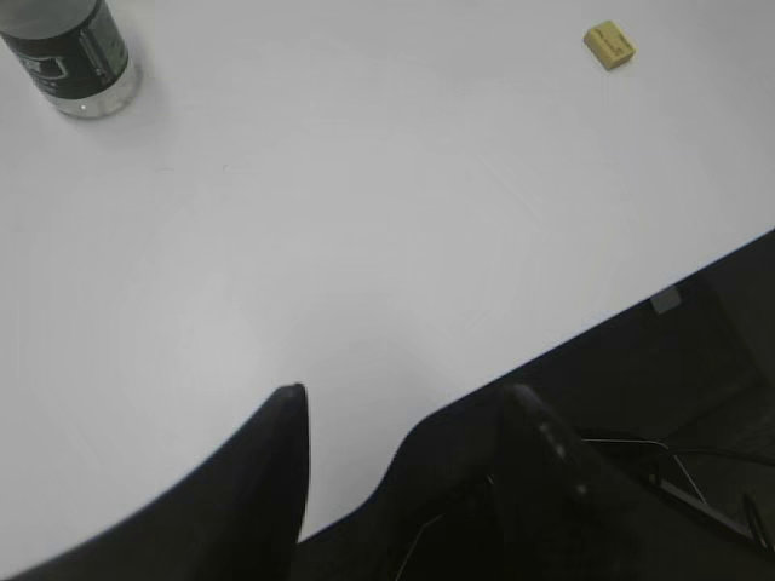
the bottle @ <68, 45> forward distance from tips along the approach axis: 24.0 centimeters.
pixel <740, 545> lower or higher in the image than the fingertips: Lower.
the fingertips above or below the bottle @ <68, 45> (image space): Below.
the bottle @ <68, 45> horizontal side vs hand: Left.
